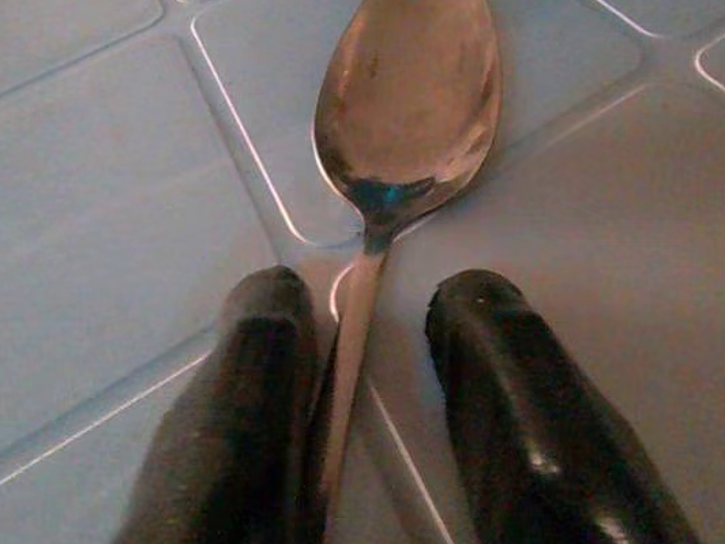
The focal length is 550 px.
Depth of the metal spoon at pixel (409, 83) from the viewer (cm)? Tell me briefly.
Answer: Roughly 12.8 centimeters.
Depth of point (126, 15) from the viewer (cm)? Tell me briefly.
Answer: Roughly 16.0 centimeters.
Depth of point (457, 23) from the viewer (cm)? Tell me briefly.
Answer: Roughly 13.5 centimeters.
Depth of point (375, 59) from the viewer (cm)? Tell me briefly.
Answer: Roughly 12.9 centimeters.
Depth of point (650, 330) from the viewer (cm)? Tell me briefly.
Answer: Roughly 10.4 centimeters.
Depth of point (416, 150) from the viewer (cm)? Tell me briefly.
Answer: Roughly 12.4 centimeters.
